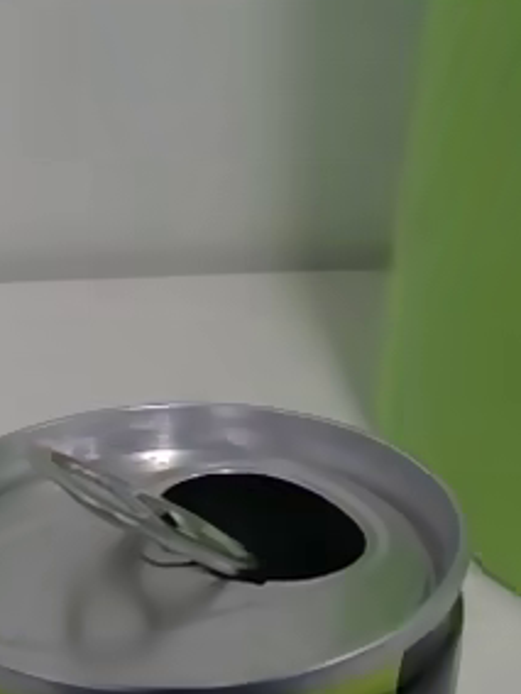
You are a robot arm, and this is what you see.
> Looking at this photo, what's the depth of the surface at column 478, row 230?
18.5 centimeters
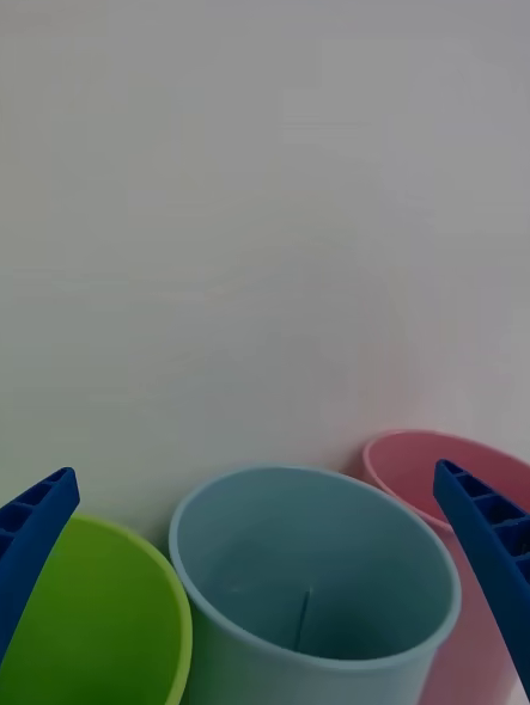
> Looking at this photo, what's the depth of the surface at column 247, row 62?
27.5 centimeters
